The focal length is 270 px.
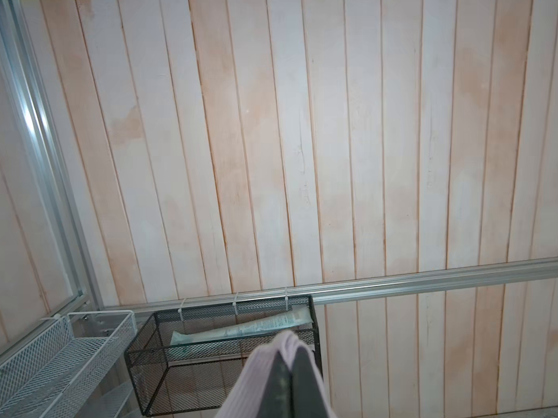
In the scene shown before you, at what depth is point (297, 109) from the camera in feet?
1.698

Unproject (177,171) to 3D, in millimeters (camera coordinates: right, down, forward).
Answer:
(-200, -69, 542)

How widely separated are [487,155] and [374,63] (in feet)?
0.964

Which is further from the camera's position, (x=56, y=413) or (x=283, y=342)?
(x=56, y=413)

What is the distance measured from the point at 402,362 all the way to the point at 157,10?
866mm

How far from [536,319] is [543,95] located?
48.1 centimetres

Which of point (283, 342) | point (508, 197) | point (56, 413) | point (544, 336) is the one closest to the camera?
point (283, 342)

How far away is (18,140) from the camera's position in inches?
19.03

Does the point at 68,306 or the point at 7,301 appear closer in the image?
the point at 7,301

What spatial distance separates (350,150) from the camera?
535 mm

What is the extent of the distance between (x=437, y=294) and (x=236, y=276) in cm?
46.6

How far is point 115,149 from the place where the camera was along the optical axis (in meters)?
0.533

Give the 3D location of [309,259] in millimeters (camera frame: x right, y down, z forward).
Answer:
(68, 105, 587)

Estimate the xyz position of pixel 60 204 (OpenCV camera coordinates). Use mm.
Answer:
(-410, -8, 526)

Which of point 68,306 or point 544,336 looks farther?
point 544,336

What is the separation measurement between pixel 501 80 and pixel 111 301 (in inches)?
35.43

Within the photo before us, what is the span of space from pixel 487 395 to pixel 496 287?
27.7cm

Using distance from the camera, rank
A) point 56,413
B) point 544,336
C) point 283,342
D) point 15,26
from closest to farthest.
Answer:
point 283,342
point 56,413
point 15,26
point 544,336

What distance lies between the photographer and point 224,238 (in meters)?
0.574

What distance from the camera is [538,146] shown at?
0.523 metres

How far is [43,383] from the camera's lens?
41.3cm

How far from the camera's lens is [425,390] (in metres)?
0.651

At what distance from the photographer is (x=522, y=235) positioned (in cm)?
56.6
